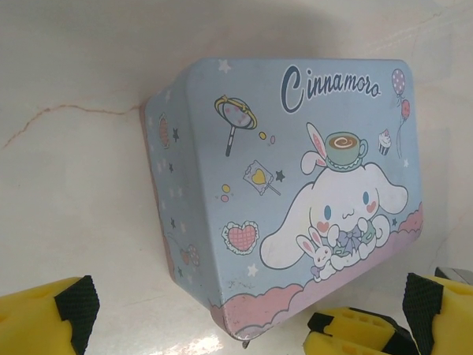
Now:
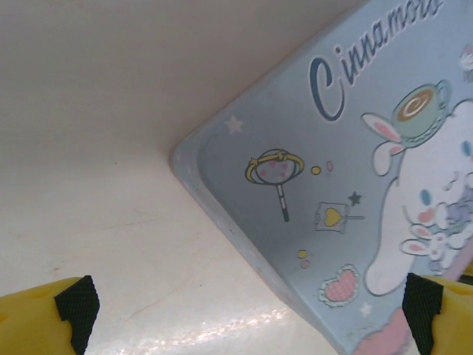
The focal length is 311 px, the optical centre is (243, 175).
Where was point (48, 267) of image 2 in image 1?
hidden
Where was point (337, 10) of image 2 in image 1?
hidden
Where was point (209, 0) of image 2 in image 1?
hidden
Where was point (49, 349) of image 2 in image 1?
on the gripper
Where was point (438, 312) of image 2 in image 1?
on the gripper
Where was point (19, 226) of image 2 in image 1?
hidden
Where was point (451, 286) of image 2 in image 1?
on the gripper
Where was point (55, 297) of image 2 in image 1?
on the gripper
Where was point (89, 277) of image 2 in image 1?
on the gripper
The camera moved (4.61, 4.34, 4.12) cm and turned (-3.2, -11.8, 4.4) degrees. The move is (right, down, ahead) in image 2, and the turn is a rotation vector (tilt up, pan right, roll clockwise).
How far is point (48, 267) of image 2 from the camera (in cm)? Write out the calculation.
Match in image 1: hidden, so can't triangulate
Depth by eye ~ 14.7 cm
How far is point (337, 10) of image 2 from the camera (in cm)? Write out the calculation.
Match in image 1: hidden, so can't triangulate
Depth by eye ~ 20.5 cm
